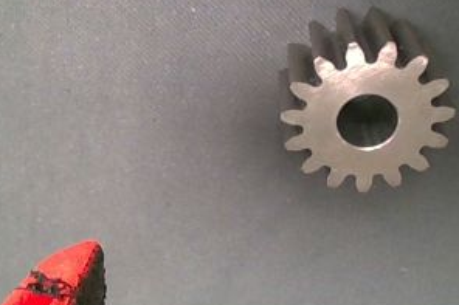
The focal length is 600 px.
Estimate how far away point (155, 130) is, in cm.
17.3
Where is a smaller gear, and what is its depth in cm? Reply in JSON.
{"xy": [358, 109], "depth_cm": 15.0}
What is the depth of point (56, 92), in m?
0.168
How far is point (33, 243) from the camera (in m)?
0.192
